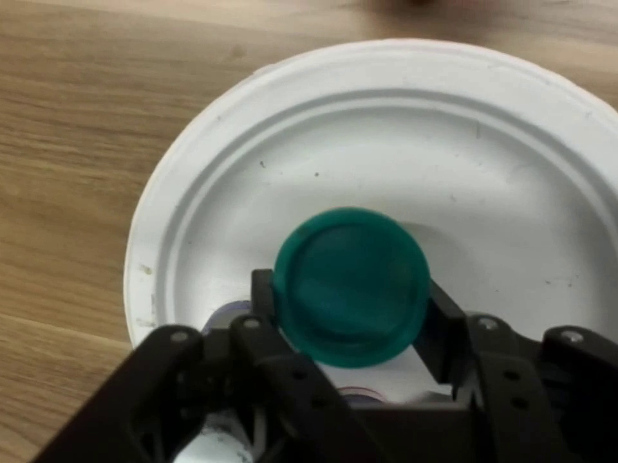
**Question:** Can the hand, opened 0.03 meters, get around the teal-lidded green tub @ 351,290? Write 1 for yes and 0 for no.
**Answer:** 0

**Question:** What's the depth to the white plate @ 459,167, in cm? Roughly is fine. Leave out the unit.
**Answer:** 18

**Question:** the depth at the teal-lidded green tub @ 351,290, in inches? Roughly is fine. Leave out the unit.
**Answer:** 6

